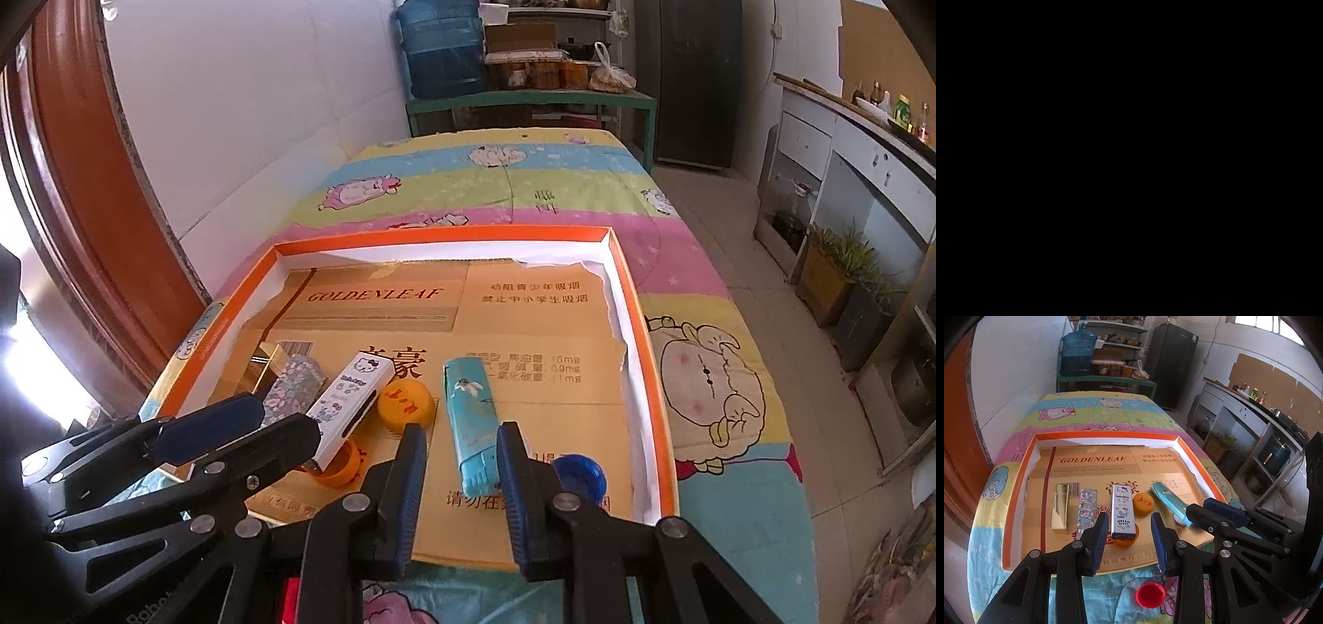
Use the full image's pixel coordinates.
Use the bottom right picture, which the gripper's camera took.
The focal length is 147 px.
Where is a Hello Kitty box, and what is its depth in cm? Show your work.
Pixel: (1123, 511)
Edges: (1111, 512), (1133, 512)
Span in the image = 1133 - 1111 = 22 px
Real span ~ 2.5 cm
Distance = focal length * real span / span in the image = 147 * 2.5 / 22 = 16.7 cm
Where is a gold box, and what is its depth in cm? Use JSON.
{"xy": [1060, 508], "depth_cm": 15.0}
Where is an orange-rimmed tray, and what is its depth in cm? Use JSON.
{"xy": [1024, 468], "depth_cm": 17.3}
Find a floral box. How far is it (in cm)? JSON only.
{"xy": [1087, 508], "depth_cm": 15.7}
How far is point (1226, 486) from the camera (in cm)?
27.6
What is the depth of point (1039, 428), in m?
0.289
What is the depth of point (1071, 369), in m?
0.808
